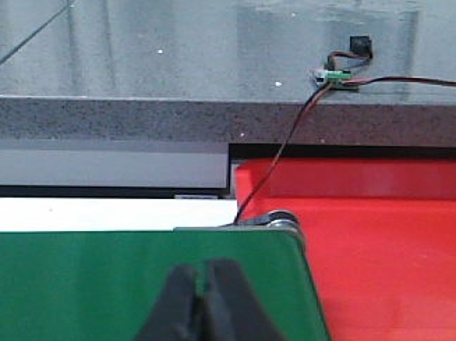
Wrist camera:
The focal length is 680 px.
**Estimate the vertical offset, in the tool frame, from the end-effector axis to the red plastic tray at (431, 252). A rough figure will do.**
It's 0.20 meters down.

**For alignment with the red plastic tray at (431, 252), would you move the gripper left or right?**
My answer: right.

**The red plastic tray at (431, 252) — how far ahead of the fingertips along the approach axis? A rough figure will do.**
Around 0.36 meters forward.

